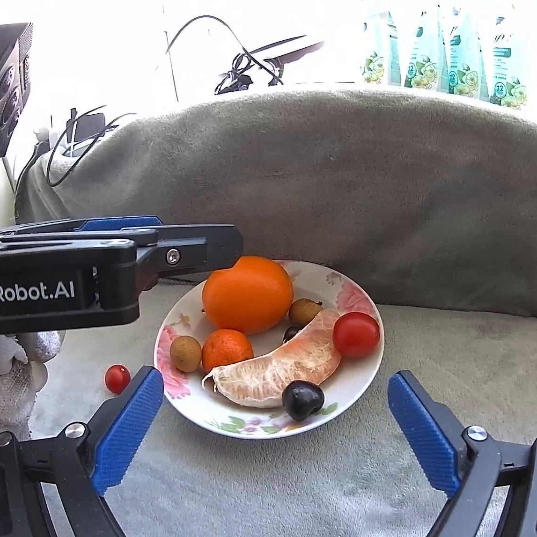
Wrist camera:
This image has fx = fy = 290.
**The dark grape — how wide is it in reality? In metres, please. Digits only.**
0.025

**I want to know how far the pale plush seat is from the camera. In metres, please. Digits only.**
0.142

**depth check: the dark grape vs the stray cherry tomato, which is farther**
stray cherry tomato

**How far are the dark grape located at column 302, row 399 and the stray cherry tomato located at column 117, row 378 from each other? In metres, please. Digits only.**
0.158

